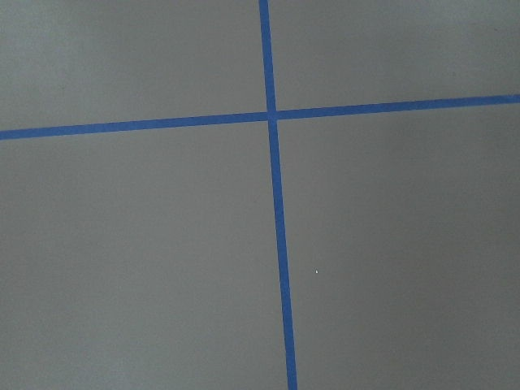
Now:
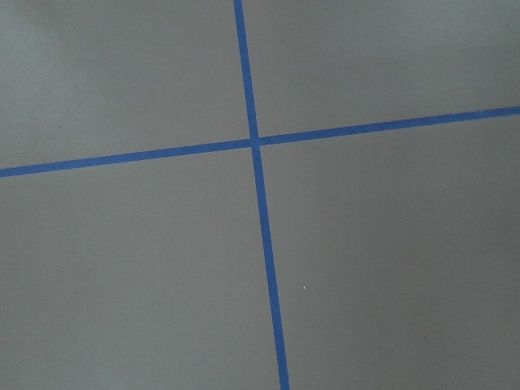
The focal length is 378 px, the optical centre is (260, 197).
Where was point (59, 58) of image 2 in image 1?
[64, 12]
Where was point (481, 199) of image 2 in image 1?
[505, 188]
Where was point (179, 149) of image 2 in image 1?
[190, 119]
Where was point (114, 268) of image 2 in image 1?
[118, 242]
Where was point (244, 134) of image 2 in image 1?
[260, 106]
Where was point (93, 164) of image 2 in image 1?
[98, 130]
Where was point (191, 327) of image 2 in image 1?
[196, 307]
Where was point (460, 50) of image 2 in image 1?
[494, 29]
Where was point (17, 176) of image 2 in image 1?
[16, 139]
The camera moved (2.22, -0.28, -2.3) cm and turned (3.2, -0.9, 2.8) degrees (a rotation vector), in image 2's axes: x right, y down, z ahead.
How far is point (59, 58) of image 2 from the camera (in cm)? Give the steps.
Match in image 1: (64, 12)
Lens distortion: small
Without the rotation = (64, 12) rotated by (-3.2, 0.9, -2.8) degrees = (68, 48)
Parallax in y = 48 - 58 = -10 px
Pixels from centre = 48 - 197 = -149 px
Depth = (focal length * move down - pixels from centre * move ahead) / parallax = (378 * (-0.28) - (-149) * (-2.3)) / (-10) = (-105.84 - 342.7) / (-10) = -448.54 / (-10) = 44.9 cm
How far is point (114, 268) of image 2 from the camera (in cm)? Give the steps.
Match in image 1: (118, 242)
Lens distortion: small
Without the rotation = (118, 242) rotated by (-3.2, 0.9, -2.8) degrees = (126, 270)
Parallax in x = 126 - 114 = 12 px
Pixels from centre = 126 - 260 = -134 px
Depth = (focal length * move right - pixels from centre * move ahead) / parallax = (378 * 2.22 - (-134) * (-2.3)) / 12 = (839.16 - 308.2) / 12 = 530.96 / 12 = 44.2 cm
